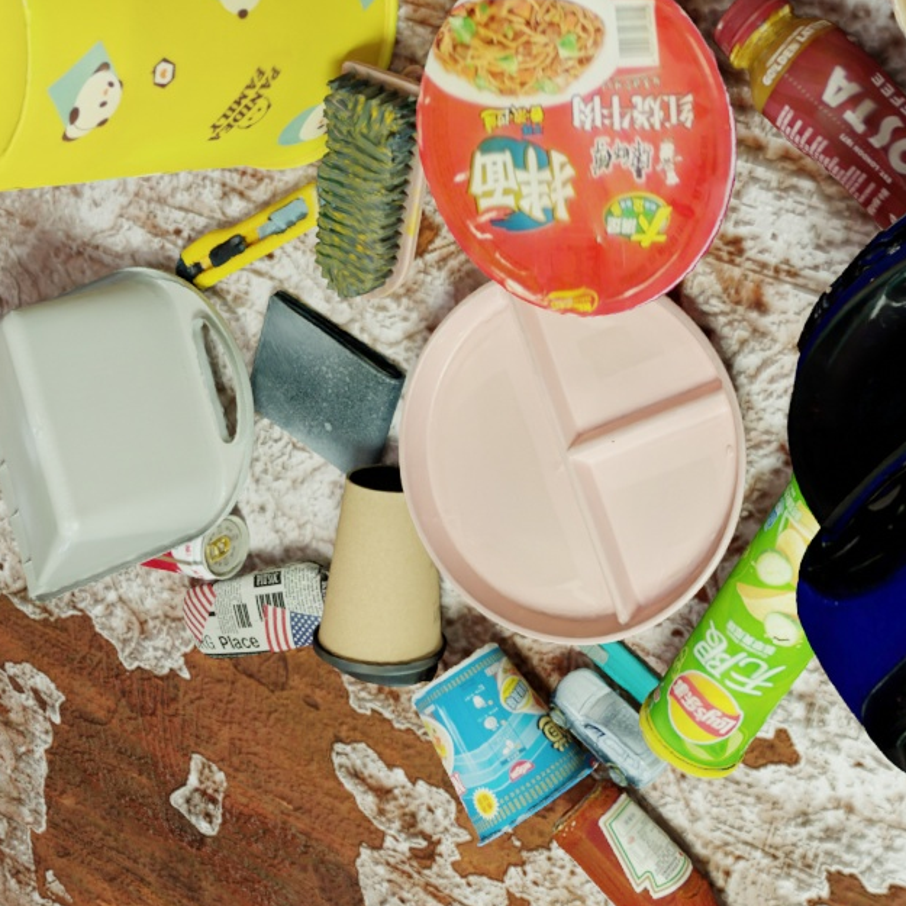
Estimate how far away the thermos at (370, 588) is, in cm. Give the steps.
Edge pixels: (398, 469), (355, 678)
Real size across the line of sight ≈ 14.7 cm
Size in pixels = √((398 - 355)² + (678 - 469)²) = 213 px
Focal length ≈ 1330 px
Distance = focal length · real size / size in pixels = 1330 · 14.7 / 213 = 91.8 cm
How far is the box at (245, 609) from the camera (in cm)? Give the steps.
Edge pixels: (184, 617), (326, 588)
Real size across the line of sight ≈ 11.1 cm
Size in pixels = √((326 - 184)² + (617 - 588)²) = 145 px
Distance = focal length · real size / size in pixels = 1330 · 11.1 / 145 = 101.8 cm
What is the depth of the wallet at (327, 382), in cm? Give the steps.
Edge pixels: (257, 346), (390, 435)
Real size across the line of sight ≈ 11.2 cm
Size in pixels = √((390 - 257)² + (435 - 346)²) = 160 px
Distance = focal length · real size / size in pixels = 1330 · 11.2 / 160 = 93.1 cm
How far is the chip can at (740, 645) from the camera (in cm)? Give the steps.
Edge pixels: (818, 525), (662, 760)
Real size across the line of sight ≈ 16.5 cm
Size in pixels = √((818 - 662)² + (760 - 525)²) = 282 px
Distance = focal length · real size / size in pixels = 1330 · 16.5 / 282 = 77.8 cm
